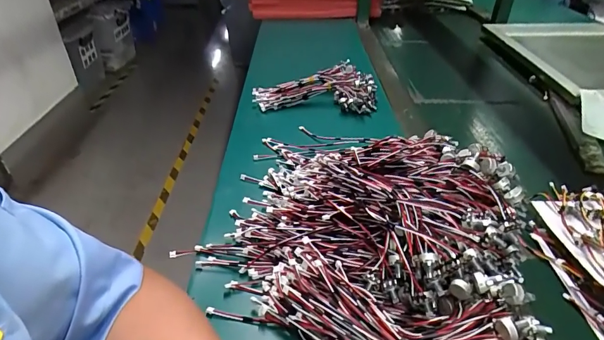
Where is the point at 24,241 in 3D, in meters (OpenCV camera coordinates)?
(-0.183, 0.047, 0.250)

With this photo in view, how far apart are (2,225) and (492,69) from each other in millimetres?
1078

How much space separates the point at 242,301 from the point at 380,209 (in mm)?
171

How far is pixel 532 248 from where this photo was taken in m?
0.456

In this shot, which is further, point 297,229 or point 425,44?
point 425,44

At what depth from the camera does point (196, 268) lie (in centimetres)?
41.9

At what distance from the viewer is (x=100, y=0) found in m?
2.110

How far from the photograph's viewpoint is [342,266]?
1.229ft

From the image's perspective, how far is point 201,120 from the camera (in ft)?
6.432

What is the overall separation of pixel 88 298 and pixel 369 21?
1038mm

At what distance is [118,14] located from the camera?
2.139 meters

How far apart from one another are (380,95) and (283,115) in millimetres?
194

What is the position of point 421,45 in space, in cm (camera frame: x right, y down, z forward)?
(33.1, -34.2, 105.1)

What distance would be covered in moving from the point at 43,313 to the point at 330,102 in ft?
1.888

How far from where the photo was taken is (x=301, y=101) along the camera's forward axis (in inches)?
28.74

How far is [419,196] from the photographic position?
34.8 centimetres

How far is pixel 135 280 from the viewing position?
321mm

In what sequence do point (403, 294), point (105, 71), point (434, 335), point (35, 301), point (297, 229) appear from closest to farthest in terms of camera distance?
point (35, 301)
point (434, 335)
point (403, 294)
point (297, 229)
point (105, 71)

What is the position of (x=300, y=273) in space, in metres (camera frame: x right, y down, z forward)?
(-0.001, 0.102, 0.376)

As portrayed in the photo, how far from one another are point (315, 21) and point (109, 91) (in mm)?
1443

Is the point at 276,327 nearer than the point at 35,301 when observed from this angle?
No

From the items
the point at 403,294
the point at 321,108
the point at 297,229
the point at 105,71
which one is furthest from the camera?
the point at 105,71

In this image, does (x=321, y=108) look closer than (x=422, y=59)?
Yes
